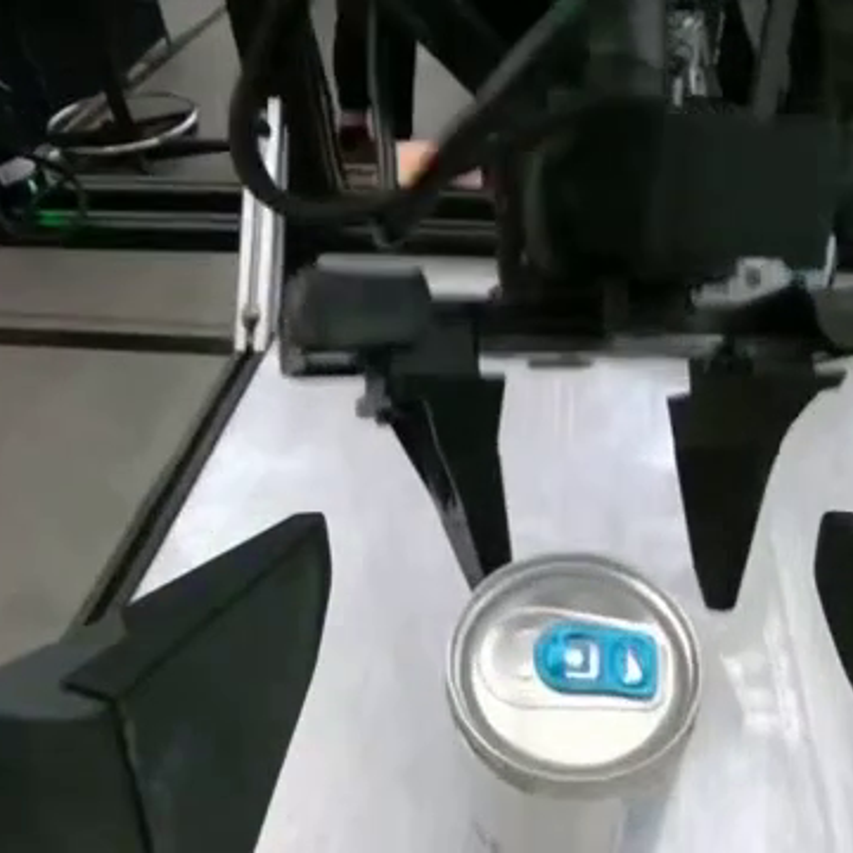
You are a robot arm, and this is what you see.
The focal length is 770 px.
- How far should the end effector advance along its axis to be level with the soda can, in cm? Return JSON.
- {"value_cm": 3.0}
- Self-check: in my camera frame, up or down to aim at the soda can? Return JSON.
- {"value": "down"}
